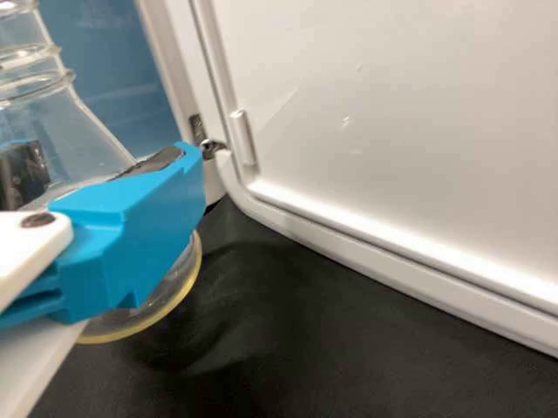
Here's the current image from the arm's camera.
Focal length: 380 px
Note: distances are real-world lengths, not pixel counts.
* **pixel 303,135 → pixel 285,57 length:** 4.1 cm
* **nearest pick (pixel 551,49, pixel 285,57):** pixel 551,49
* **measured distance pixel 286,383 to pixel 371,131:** 12.3 cm
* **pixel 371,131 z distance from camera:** 17.5 cm
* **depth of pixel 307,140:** 20.9 cm
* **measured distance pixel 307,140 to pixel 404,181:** 6.0 cm
